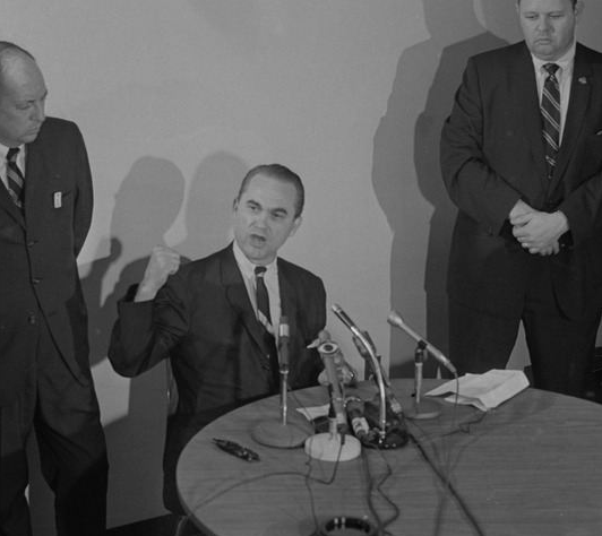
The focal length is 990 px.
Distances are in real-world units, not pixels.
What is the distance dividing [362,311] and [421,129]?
46 centimetres

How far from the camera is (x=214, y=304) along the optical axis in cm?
243

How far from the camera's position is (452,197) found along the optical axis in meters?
2.45

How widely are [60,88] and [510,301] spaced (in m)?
1.22

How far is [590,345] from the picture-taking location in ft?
8.24

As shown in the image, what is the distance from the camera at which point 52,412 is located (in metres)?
2.45

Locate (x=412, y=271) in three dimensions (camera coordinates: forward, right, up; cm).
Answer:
(245, 27, -1)

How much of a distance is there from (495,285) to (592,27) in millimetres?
667

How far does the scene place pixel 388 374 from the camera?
8.06ft

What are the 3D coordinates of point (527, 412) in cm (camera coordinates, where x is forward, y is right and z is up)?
(244, 55, -35)

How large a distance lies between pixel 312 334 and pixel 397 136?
0.53 m

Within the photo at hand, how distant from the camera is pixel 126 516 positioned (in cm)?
247

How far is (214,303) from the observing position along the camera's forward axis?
95.7 inches

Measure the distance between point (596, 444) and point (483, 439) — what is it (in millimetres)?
272

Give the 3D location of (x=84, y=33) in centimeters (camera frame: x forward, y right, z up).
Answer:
(232, -51, 56)

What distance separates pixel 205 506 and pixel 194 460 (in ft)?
0.45

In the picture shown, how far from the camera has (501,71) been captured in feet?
7.95

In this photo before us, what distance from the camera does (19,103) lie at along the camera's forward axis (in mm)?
2347
